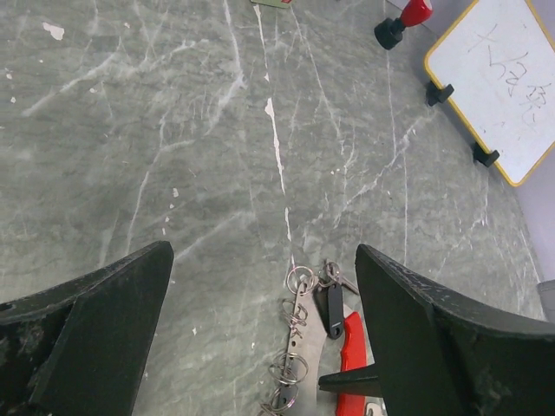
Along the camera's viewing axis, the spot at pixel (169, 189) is 25 cm out.
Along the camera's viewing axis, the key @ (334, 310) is 30 cm out.
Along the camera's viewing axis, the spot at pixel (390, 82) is 49 cm out.
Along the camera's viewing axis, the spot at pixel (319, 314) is 29 cm out.
